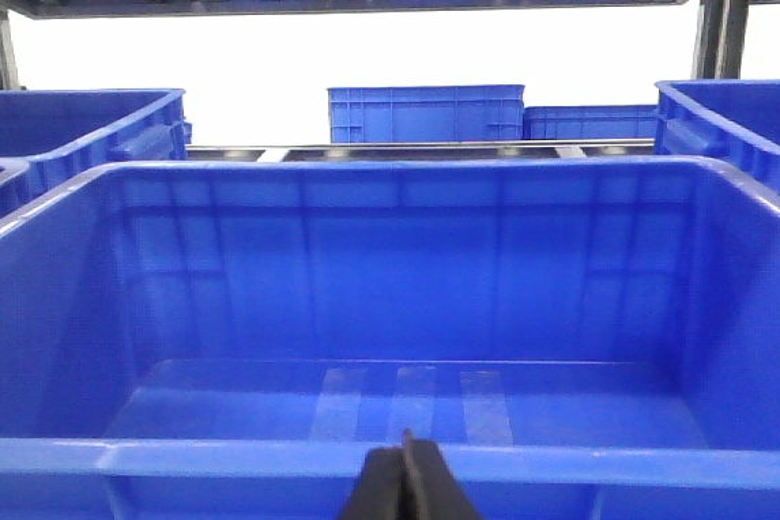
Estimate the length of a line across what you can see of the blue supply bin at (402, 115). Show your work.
Actual size ≈ 42.4 cm
Edges: (330, 116), (523, 112)
Size in the image = √((523 - 330)² + (116 - 112)²) = 193 px
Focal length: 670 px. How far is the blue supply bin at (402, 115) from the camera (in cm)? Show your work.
Distance = focal length · actual size / size in the image = 670 · 42.4 / 193 = 147.2 cm
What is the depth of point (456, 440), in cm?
44.2
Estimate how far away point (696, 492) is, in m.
0.19
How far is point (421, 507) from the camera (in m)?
0.09
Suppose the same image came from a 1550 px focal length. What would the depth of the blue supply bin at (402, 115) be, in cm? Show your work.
Distance = focal length · actual size / size in the image = 1550 · 42.4 / 193 = 340.5 cm
